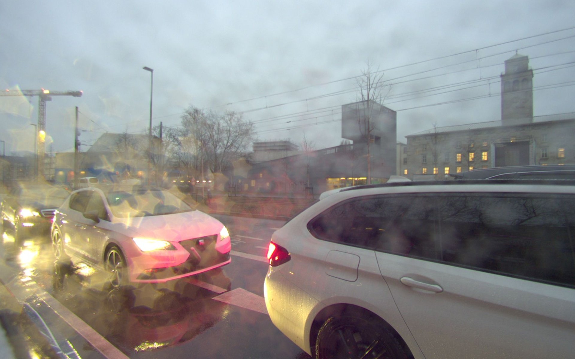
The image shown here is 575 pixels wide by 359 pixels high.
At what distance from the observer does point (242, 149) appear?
77703mm

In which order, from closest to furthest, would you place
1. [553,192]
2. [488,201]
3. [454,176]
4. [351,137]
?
[553,192] → [488,201] → [454,176] → [351,137]

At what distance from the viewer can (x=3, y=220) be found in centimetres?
1088

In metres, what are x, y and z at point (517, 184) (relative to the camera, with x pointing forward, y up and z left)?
(1.61, -0.03, -1.26)

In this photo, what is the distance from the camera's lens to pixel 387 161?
152 feet

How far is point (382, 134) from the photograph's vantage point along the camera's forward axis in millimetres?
45445

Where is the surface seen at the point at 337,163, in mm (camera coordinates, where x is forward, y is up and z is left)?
(45751, 2192, -8421)

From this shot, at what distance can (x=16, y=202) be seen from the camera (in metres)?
8.60

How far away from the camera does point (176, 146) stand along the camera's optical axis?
2635 inches

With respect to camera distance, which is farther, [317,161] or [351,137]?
[317,161]

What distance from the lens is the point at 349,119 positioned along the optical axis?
4458 centimetres

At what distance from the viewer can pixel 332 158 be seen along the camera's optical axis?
46360 mm

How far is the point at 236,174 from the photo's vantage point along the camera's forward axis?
62490 mm

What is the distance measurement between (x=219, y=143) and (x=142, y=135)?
18.9m

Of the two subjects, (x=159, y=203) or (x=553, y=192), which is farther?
(x=159, y=203)

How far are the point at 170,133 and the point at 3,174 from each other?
3200 cm

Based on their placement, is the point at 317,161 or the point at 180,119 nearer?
the point at 317,161

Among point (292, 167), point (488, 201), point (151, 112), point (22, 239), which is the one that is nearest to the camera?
point (488, 201)

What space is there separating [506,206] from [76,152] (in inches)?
1401

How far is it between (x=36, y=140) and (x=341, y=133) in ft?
135

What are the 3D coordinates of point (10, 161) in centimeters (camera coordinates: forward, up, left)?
(4896, 267, 4461)

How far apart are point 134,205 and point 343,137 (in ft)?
134

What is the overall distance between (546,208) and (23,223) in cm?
1171
